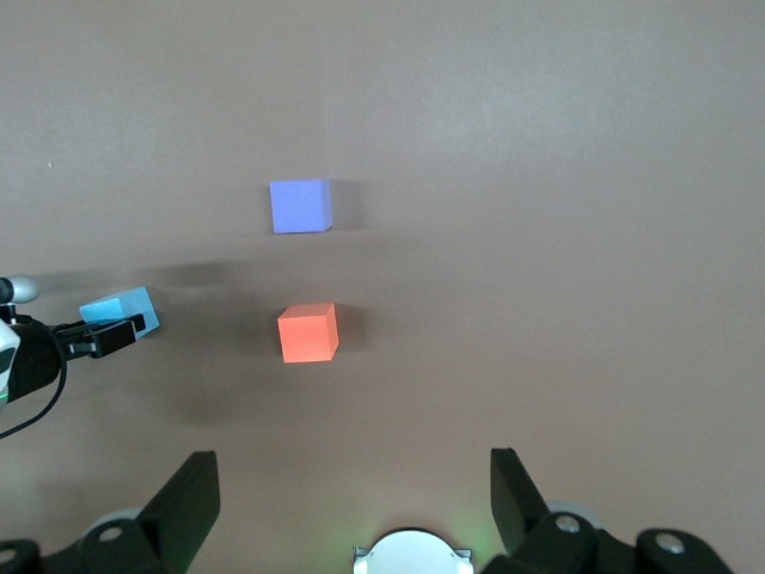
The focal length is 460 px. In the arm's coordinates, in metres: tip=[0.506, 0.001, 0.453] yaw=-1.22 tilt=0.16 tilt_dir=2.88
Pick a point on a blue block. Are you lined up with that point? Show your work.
Blue block: pixel (301, 203)
Going straight down, the gripper lands at: (405, 248)
Error right in the picture: about -0.119 m
Error up in the picture: about 0.063 m
Picture right, in the arm's axes = (cos(yaw), sin(yaw)) = (cos(-1.22), sin(-1.22)) = (0.344, -0.939)
Picture up, in the arm's axes = (-sin(yaw), cos(yaw)) = (0.939, 0.344)
Move = error right * picture right + error up * picture up = -0.119 * (0.344, -0.939) + 0.063 * (0.939, 0.344) = (0.018, 0.133) m
New position = tip + move = (0.506, 0.001) + (0.018, 0.133) = (0.524, 0.134) m
Distance to move = sqrt(0.018^2 + 0.133^2) = 0.134 m
Lined up (within 0.02 m)? 0.134 >= 0.02, so no
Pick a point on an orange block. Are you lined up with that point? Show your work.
Orange block: pixel (306, 325)
Going straight down, the gripper lands at: (405, 248)
Error right in the picture: about -0.122 m
Error up in the picture: about -0.089 m
Picture right, in the arm's axes = (cos(yaw), sin(yaw)) = (cos(-1.22), sin(-1.22)) = (0.344, -0.939)
Picture up, in the arm's axes = (-sin(yaw), cos(yaw)) = (0.939, 0.344)
Move = error right * picture right + error up * picture up = -0.122 * (0.344, -0.939) + (-0.089) * (0.939, 0.344) = (-0.126, 0.084) m
New position = tip + move = (0.506, 0.001) + (-0.126, 0.084) = (0.380, 0.085) m
Distance to move = sqrt((-0.126)^2 + 0.084^2) = 0.151 m
Lined up (within 0.02 m)? 0.151 >= 0.02, so no
